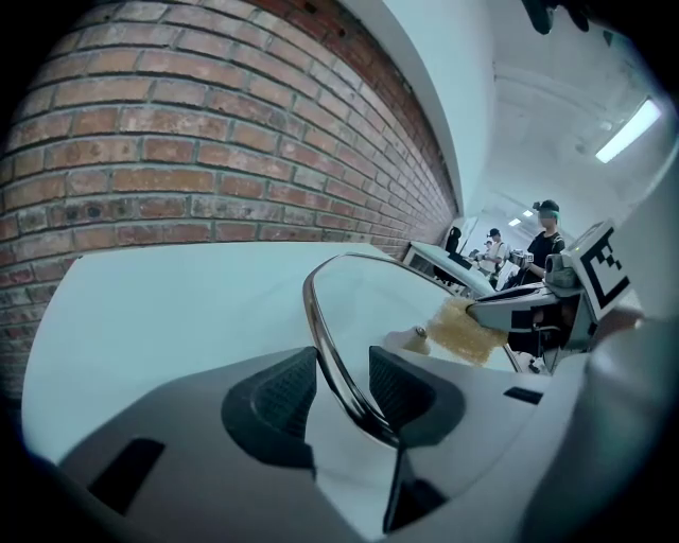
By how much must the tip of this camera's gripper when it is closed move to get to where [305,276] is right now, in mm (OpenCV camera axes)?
(-74, -41, 176)

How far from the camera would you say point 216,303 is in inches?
6.44

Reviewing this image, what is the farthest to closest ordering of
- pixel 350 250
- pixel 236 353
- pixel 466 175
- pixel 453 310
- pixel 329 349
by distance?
1. pixel 466 175
2. pixel 350 250
3. pixel 453 310
4. pixel 236 353
5. pixel 329 349

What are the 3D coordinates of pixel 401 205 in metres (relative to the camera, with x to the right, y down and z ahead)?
(0.359, -0.385, 0.889)

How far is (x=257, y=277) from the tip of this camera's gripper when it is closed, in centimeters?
19.1

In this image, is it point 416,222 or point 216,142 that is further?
point 416,222

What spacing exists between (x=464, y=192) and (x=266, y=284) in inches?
79.79

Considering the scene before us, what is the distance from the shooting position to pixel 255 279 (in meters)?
0.23

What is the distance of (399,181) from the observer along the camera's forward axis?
2.446ft

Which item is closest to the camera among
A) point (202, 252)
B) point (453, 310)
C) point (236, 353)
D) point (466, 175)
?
point (236, 353)

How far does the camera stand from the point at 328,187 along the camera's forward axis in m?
0.49

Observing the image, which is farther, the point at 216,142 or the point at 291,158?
the point at 291,158

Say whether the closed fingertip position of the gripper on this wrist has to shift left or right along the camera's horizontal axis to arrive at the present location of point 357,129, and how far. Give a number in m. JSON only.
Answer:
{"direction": "right", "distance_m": 0.043}

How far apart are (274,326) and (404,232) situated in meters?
1.17

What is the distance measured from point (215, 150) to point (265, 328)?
369mm

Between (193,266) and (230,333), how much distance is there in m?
0.14

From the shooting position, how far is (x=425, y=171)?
2.875 feet

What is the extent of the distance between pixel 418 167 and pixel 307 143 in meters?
0.74

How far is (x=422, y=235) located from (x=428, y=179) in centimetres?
68.7

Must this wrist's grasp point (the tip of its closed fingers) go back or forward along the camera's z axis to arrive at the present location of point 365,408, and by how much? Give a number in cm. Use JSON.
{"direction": "back", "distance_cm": 3.4}

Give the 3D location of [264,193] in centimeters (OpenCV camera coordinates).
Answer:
(-19.8, -19.6, 36.9)

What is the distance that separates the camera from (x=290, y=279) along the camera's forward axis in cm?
26.1

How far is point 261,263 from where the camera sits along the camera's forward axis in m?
0.27

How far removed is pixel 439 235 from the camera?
7.153 feet

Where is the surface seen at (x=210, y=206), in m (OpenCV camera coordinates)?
(-0.299, -0.144, 0.293)

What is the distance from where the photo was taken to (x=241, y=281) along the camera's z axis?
21.2 cm

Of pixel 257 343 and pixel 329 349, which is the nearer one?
pixel 329 349
